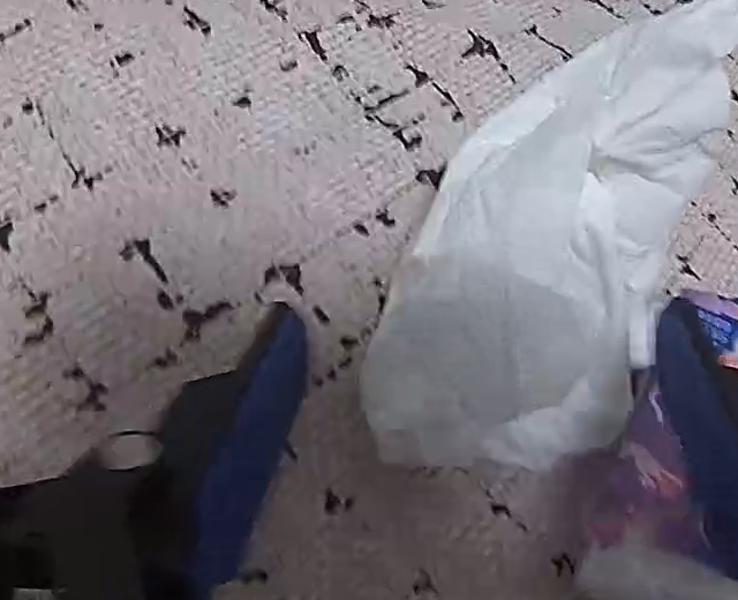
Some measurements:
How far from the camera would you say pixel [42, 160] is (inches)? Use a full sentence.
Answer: The z-distance from the camera to pixel [42, 160] is 5.2 in.
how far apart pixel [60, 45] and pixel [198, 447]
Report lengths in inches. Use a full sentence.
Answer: The estimated distance from pixel [198, 447] to pixel [60, 45] is 4.2 in.
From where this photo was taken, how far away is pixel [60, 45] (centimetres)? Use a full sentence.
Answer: Pixel [60, 45] is at a depth of 14.5 cm.
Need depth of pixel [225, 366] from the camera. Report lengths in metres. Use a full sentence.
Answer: The camera sees pixel [225, 366] at a depth of 0.130 m.
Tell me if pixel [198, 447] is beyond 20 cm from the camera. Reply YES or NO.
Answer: NO
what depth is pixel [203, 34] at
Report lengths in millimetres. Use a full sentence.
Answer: Pixel [203, 34] lies at roughly 159 mm from the camera.
